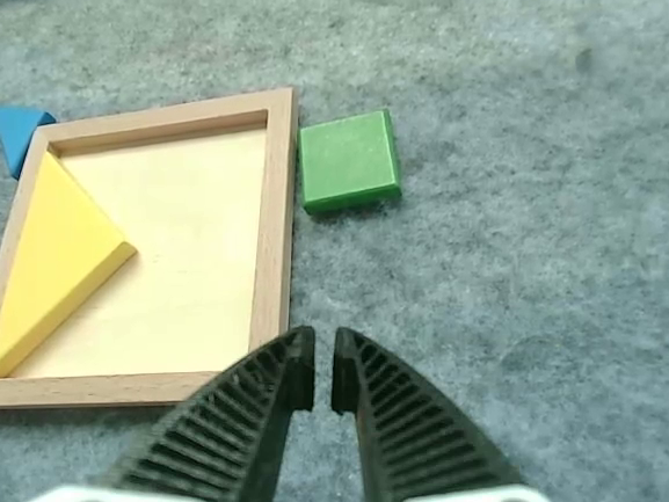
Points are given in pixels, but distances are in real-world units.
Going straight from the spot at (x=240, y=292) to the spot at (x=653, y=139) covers 0.148m.
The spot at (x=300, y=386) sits 0.113m from the camera.
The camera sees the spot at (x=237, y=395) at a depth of 0.102m.
